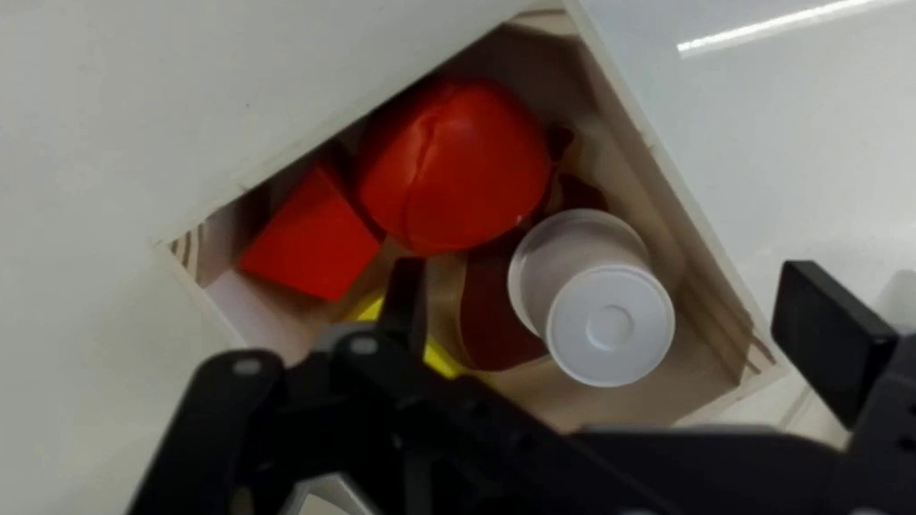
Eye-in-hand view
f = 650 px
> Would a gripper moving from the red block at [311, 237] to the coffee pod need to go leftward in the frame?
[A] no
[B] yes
A
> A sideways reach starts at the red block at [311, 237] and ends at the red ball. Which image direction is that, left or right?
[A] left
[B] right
B
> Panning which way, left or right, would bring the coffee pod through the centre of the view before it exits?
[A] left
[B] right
B
